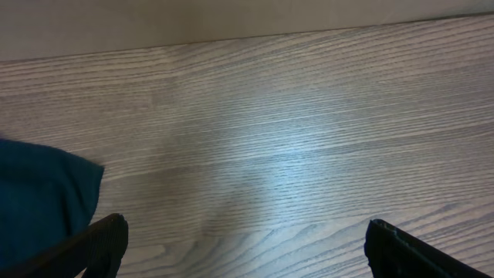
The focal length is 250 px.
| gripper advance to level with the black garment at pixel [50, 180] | 0.170 m |
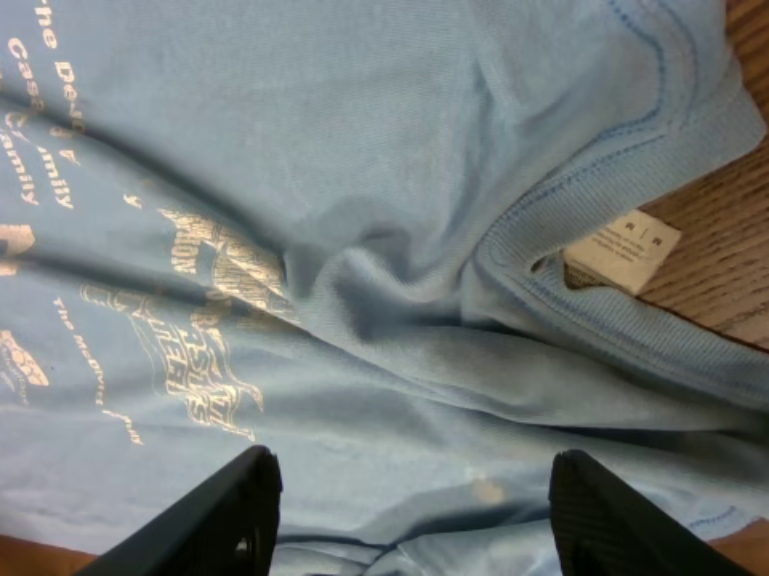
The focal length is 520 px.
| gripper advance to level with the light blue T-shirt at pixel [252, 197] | 0.118 m |
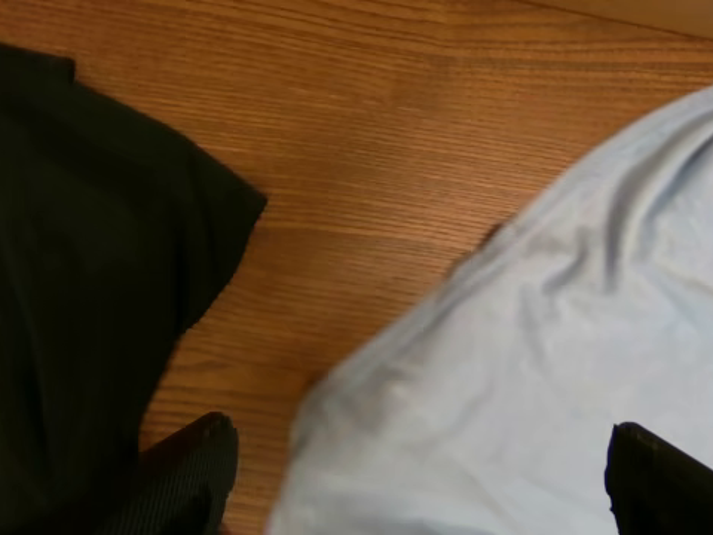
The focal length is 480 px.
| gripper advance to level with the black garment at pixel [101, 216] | 0.189 m |
